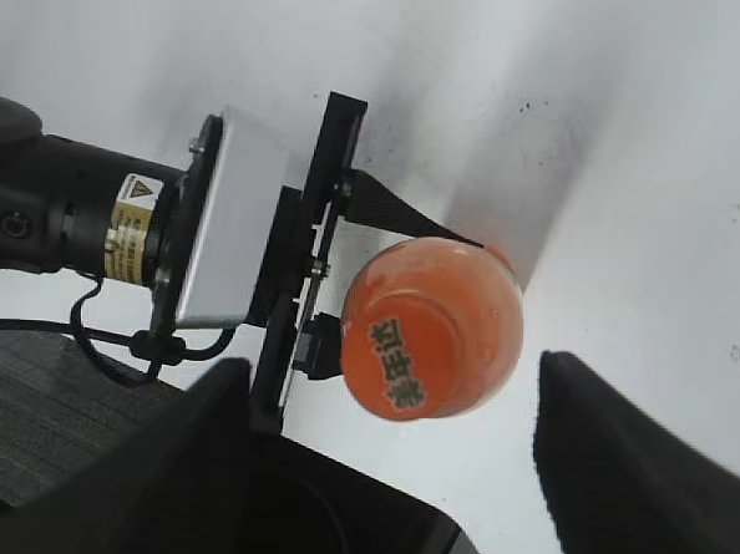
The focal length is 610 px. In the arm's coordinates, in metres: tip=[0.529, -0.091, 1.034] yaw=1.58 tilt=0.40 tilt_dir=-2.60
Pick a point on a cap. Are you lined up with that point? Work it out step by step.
Cap: at (406, 349)
Spot straight below the gripper: (415, 375)
Gap right in the picture ≈ -0.002 m
Gap up in the picture ≈ 0.006 m
Picture right, in the arm's axes = (cos(yaw), sin(yaw)) = (cos(1.58), sin(1.58)) = (-0.009, 1.000)
Picture up, in the arm's axes = (-sin(yaw), cos(yaw)) = (-1.000, -0.009)
Move = gap right * picture right + gap up * picture up = -0.002 * (-0.009, 1.000) + 0.006 * (-1.000, -0.009) = (-0.006, -0.002) m
Goal = tip + move = (0.529, -0.091) + (-0.006, -0.002) = (0.523, -0.093) m
Length of the move = sqrt((-0.006)^2 + (-0.002)^2) = 0.006 m
Lined up (within 0.02 m)? 0.006 < 0.02, so yes
